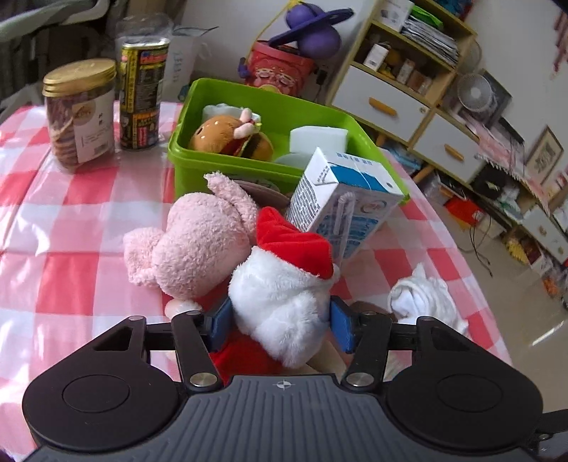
A grasp on the Santa-hat plush requires a jaw opening of about 5.2 cm.
The pink-checked tablecloth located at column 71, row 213 has a depth from the camera of 18.9 cm.
The z-distance from the camera to the Santa-hat plush is 12.4 cm.
